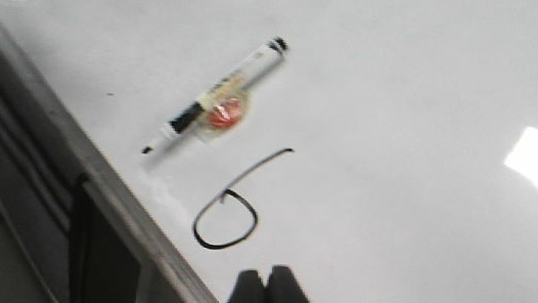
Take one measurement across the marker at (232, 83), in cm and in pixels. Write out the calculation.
True span ≈ 14.5 cm
Opposite edges: (145, 153), (284, 43)
Span in pixels = sqrt((284 - 145)^2 + (153 - 43)^2) = 177 px
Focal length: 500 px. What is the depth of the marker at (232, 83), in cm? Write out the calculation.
Distance = focal length * true span / span in pixels = 500 * 14.5 / 177 = 41.0 cm
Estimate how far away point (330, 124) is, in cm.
37.6
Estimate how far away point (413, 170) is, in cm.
34.3
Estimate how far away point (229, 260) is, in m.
0.367
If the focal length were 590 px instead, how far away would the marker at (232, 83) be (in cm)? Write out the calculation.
Distance = focal length * true span / span in pixels = 590 * 14.5 / 177 = 48.3 cm
